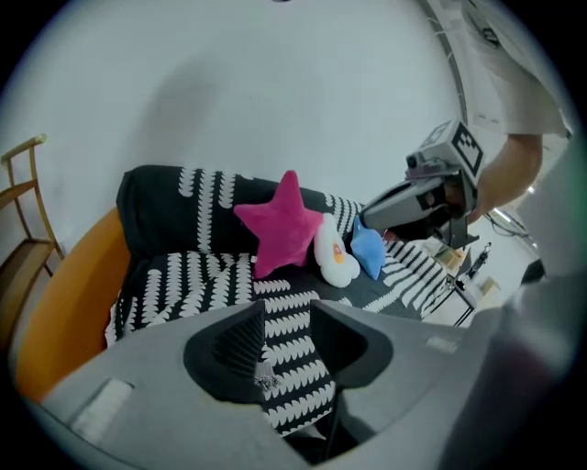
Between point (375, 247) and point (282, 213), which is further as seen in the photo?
point (375, 247)

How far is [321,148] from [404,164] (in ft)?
2.969

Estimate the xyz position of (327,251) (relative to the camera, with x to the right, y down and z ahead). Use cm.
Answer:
(14.3, 7.3, 53.2)

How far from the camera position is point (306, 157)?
22.49 inches

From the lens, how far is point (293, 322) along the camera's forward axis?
0.345 m

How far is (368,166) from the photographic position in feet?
2.482

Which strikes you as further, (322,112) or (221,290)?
(322,112)

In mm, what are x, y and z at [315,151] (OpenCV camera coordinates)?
(112, -367, 573)

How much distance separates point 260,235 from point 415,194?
37.3 cm

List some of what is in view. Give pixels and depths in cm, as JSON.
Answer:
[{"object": "blanket", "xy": [220, 275], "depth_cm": 38.5}]

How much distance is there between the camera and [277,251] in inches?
17.45

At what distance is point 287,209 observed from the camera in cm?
41.4

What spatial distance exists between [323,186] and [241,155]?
42.1cm

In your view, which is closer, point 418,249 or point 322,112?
point 322,112

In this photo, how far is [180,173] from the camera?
0.358 metres

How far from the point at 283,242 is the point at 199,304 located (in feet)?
0.954

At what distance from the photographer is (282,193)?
42.6 centimetres

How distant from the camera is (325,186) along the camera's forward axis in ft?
2.276
